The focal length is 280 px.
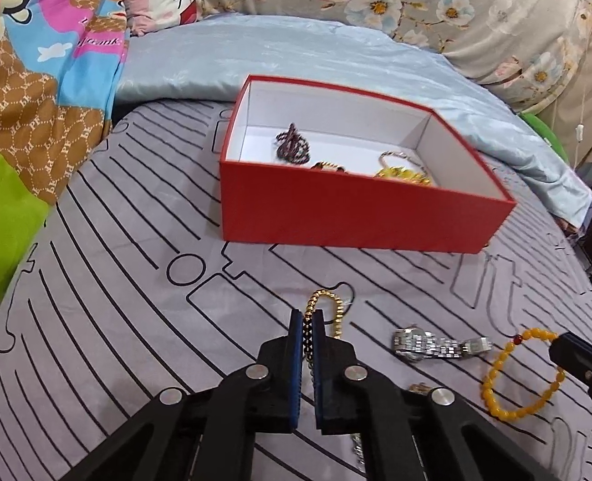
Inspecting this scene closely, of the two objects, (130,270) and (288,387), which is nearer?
(288,387)

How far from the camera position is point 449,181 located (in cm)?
27.4

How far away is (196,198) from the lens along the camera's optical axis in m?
0.22

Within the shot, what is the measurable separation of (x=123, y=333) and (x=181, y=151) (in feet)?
0.61

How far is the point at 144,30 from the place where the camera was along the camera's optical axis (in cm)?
54.2

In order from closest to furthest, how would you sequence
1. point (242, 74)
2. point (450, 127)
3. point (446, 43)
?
1. point (450, 127)
2. point (242, 74)
3. point (446, 43)

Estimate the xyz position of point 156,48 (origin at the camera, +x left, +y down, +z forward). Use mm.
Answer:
(294, -399, 426)

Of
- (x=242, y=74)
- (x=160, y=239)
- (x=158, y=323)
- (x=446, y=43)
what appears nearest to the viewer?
(x=158, y=323)

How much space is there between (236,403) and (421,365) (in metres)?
0.14

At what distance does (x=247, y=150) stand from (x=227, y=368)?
20.9cm

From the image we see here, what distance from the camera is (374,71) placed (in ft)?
1.61

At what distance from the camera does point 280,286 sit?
177mm

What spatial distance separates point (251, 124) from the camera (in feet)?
1.01

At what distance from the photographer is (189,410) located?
66 millimetres

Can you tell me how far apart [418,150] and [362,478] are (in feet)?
1.19

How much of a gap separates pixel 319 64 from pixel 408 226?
39.7 cm

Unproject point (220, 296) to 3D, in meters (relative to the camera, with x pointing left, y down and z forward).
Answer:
(0.046, 0.034, 0.165)

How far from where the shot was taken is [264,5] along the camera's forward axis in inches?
30.93

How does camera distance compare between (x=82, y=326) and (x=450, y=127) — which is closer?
(x=82, y=326)

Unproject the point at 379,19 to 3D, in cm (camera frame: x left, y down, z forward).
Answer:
(-32.3, -88.8, 82.5)

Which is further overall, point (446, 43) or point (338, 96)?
point (446, 43)

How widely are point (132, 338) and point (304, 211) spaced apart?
13.1 centimetres

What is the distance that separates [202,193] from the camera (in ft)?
0.72
